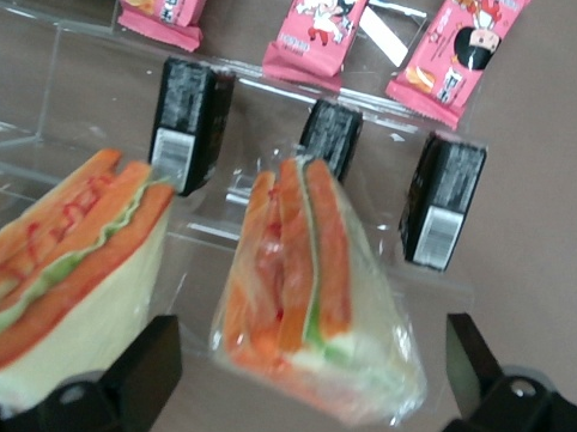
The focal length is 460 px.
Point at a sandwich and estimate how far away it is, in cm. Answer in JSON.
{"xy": [313, 293], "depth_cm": 15.2}
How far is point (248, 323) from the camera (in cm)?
15.6
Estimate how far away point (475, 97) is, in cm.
38.6
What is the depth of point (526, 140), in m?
0.395
